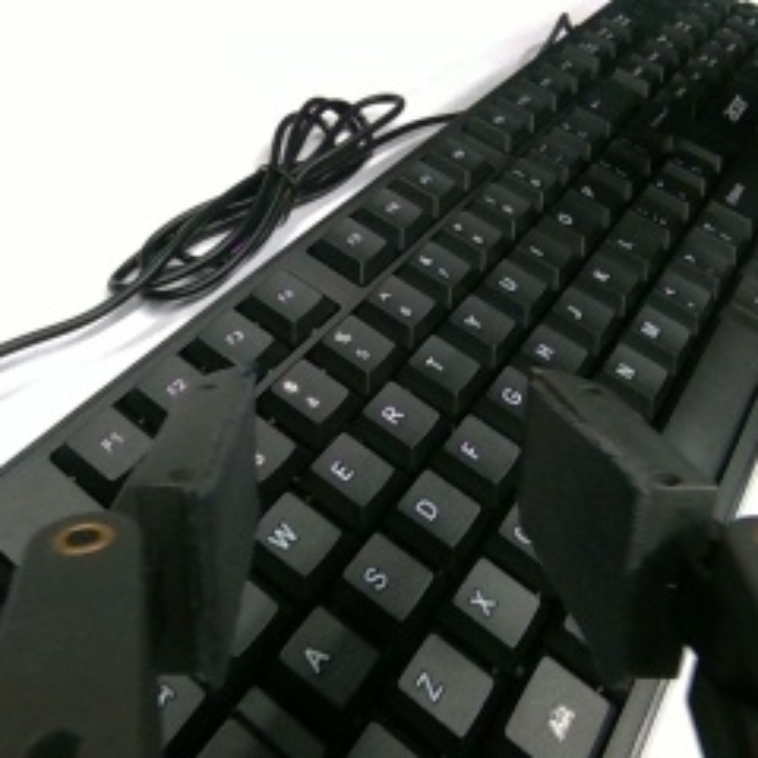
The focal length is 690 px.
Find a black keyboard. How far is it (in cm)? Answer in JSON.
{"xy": [598, 235], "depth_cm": 20.9}
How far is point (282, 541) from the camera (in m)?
0.133
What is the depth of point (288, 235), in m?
0.218
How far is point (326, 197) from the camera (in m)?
0.232
